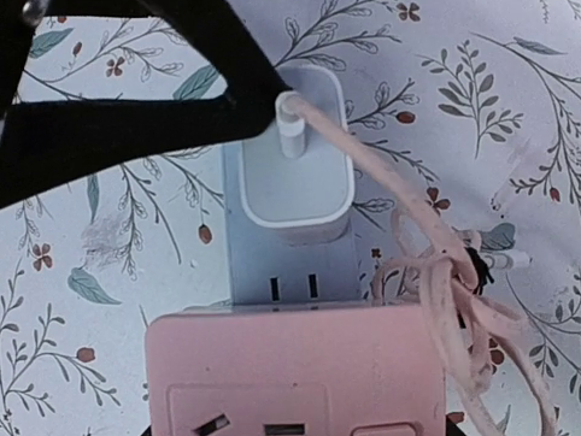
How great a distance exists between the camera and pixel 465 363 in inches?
2.78

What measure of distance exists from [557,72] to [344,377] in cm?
17.9

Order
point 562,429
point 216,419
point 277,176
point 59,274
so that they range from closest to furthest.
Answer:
point 216,419
point 277,176
point 562,429
point 59,274

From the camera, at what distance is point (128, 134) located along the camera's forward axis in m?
0.07

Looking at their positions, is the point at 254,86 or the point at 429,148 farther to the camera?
the point at 429,148

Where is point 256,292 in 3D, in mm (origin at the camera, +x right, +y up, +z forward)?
(-12, -25, 137)

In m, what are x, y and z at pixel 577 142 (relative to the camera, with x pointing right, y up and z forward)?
(0.133, 0.036, 0.156)

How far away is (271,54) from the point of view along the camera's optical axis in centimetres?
17.9

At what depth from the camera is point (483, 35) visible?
16.8 cm

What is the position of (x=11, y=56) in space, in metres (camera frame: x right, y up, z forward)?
(-0.038, 0.022, 0.044)

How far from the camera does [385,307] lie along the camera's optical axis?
0.07 m

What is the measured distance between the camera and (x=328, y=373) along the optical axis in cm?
7.2

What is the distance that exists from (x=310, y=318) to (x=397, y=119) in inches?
4.70

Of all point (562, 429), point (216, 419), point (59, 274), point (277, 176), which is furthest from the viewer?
point (59, 274)

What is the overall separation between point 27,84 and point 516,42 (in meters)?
0.26

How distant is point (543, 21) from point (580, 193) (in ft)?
0.29

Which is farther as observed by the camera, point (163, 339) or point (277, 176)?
point (277, 176)

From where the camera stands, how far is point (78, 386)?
172mm

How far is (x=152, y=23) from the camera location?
0.19 meters

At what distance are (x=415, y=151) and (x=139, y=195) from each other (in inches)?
4.84

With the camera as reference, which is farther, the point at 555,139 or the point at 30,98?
the point at 30,98

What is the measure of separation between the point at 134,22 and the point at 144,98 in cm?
4.9

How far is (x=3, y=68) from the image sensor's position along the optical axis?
0.04 metres
